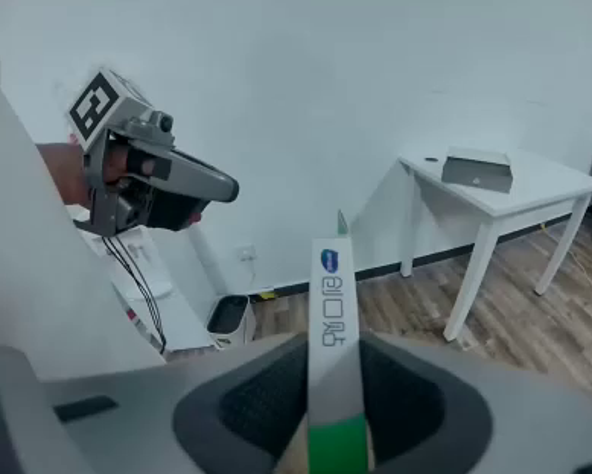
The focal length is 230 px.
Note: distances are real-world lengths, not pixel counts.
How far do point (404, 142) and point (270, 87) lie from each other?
0.621 meters

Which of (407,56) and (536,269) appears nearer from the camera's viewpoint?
(407,56)

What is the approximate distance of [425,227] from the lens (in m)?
1.166

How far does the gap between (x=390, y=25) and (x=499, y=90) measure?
2.294 ft

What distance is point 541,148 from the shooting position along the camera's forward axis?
3.041 feet

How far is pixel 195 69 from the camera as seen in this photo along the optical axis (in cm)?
71.0

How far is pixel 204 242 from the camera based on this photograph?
110.4 cm

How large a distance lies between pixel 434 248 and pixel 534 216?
104.8cm

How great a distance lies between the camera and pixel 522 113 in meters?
0.814

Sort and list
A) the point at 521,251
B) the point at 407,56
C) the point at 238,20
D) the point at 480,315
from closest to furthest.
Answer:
the point at 238,20
the point at 407,56
the point at 480,315
the point at 521,251

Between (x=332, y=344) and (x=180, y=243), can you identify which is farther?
(x=180, y=243)

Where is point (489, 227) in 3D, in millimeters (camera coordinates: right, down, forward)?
(572, -23, 538)

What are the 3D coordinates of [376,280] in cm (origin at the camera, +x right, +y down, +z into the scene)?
(47.5, 26.5, 130.2)

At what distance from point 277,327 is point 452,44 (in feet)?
5.278

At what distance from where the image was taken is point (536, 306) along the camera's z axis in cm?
84.2

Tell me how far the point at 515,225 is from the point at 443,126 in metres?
1.115

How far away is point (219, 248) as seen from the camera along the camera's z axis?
1.130m

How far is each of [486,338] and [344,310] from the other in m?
1.233

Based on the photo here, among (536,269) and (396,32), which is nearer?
(396,32)

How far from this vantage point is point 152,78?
70.7cm

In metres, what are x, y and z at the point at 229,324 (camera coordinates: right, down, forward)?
(-0.322, 0.412, 1.062)

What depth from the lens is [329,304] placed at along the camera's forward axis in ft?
0.333

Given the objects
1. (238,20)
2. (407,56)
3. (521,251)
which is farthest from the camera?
(521,251)
